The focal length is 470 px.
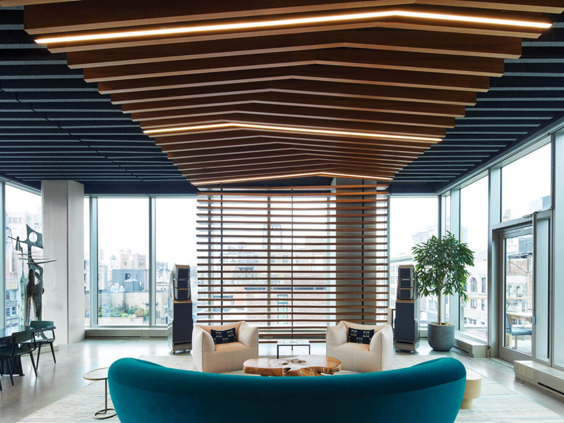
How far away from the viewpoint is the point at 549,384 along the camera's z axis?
19.4 feet

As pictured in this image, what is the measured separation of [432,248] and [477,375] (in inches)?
159

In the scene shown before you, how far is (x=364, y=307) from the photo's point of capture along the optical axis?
28.3 feet

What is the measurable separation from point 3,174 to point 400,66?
8.42 meters

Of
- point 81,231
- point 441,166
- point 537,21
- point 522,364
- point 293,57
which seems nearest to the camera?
point 537,21

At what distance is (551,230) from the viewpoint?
6278mm

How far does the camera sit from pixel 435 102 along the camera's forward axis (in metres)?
4.60

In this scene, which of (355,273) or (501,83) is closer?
(501,83)

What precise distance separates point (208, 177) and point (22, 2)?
557 centimetres

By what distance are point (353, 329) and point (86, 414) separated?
3834mm

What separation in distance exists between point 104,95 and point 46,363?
5.17 meters

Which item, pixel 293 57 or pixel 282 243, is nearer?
pixel 293 57

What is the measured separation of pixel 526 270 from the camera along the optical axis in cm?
740

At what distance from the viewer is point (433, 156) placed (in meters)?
7.87

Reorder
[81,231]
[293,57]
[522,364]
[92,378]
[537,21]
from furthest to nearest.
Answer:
[81,231]
[522,364]
[92,378]
[293,57]
[537,21]

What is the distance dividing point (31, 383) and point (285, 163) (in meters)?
4.94

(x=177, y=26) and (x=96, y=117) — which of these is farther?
(x=96, y=117)

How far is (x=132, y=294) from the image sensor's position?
11.1 m

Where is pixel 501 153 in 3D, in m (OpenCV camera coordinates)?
(3.51, -0.92, 7.49)

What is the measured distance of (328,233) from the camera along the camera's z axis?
985 centimetres

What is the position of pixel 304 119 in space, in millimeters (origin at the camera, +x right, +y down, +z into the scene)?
(258, -1033, 5289)

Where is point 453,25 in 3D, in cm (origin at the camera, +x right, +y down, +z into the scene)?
(116, -126, 317)

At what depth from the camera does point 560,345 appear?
20.3 ft
